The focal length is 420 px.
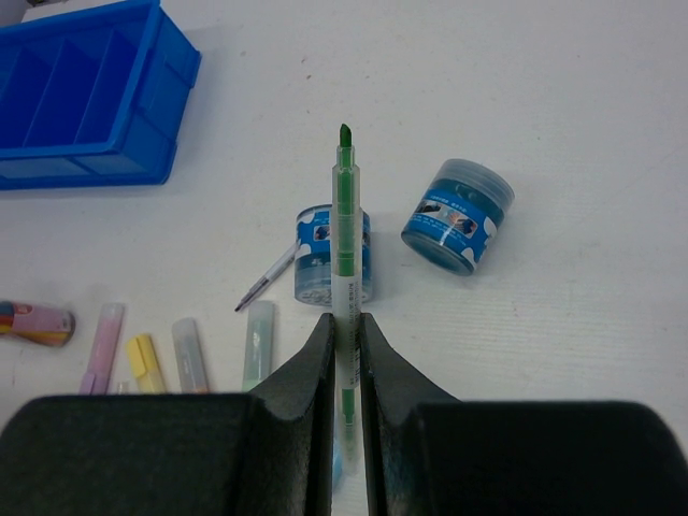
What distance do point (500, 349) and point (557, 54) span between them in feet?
0.917

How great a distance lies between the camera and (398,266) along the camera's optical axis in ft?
1.229

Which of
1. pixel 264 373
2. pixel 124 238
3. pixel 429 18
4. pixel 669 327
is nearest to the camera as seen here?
pixel 669 327

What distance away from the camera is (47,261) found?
514 millimetres

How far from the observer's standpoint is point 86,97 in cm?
56.4

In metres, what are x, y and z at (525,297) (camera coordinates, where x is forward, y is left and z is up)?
(0.335, -0.137, -0.026)

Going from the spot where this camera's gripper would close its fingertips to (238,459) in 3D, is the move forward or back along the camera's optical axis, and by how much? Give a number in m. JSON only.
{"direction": "back", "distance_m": 0.117}

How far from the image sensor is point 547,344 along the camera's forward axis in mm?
319

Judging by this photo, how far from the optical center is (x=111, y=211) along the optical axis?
506 millimetres

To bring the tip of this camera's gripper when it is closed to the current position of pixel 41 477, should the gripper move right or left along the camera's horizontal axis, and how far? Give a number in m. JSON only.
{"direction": "left", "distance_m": 0.021}

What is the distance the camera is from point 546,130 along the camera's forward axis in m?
0.370

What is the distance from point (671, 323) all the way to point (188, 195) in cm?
46.5

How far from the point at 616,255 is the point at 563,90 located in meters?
0.159

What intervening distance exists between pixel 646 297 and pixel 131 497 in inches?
14.32

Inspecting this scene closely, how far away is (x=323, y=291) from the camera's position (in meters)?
0.334

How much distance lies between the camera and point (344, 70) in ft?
1.512

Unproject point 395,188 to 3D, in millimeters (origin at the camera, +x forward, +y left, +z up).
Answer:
(398, -40, 71)

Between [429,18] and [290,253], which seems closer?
[290,253]

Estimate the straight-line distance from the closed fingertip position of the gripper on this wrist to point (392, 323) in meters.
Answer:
0.217

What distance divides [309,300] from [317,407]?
0.928 feet

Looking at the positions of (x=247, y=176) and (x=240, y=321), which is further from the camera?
(x=247, y=176)

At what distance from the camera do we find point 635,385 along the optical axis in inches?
11.60

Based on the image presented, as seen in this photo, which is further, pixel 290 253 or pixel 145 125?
pixel 145 125

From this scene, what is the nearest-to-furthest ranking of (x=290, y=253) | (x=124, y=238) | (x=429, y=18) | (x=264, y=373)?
(x=264, y=373)
(x=290, y=253)
(x=429, y=18)
(x=124, y=238)

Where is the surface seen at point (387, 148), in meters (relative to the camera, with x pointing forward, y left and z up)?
(0.414, -0.034, 0.113)

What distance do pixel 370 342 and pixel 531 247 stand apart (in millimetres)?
273

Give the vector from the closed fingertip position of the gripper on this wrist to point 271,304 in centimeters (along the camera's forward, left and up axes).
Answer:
(24.6, 7.4, -2.0)
